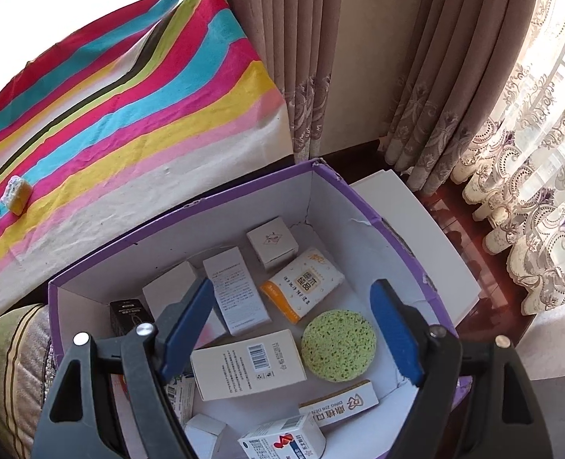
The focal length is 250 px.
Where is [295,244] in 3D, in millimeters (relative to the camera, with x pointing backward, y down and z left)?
(-251, 15, -13)

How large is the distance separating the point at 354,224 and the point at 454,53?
0.627 m

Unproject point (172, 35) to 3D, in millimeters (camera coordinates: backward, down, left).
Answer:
(-275, -308, 184)

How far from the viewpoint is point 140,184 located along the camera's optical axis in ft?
0.684

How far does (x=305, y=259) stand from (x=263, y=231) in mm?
53

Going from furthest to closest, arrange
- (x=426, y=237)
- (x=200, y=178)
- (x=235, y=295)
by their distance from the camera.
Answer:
(x=426, y=237) → (x=235, y=295) → (x=200, y=178)

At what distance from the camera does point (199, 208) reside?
192 mm

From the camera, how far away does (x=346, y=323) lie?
0.235 m

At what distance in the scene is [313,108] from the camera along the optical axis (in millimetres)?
652

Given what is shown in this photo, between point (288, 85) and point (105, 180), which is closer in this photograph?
point (105, 180)

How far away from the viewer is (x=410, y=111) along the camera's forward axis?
0.676 metres

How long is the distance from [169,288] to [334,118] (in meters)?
0.720

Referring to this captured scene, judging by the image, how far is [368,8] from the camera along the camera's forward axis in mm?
395

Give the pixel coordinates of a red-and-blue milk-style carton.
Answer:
[283, 447]

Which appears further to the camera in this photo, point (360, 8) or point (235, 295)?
point (360, 8)

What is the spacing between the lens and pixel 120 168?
0.220 meters

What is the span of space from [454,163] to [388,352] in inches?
28.51

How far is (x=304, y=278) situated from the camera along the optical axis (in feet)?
0.808
